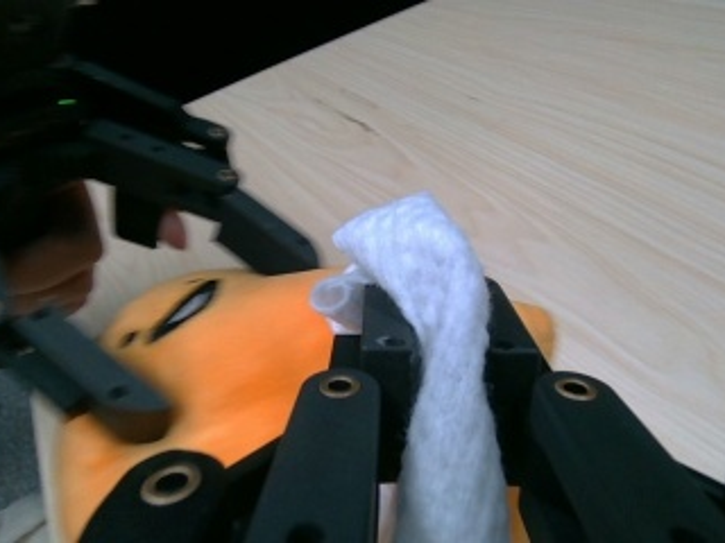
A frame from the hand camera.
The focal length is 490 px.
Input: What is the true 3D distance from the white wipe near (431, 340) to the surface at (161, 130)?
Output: Approx. 14 centimeters
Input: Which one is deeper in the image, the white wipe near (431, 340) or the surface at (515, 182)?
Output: The surface at (515, 182)
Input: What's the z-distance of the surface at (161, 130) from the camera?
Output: Approx. 18 centimeters
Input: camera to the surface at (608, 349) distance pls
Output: Approx. 20 centimeters
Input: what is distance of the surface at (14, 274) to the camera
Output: Approx. 16 centimeters
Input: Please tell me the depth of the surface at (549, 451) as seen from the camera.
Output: Approx. 6 centimeters
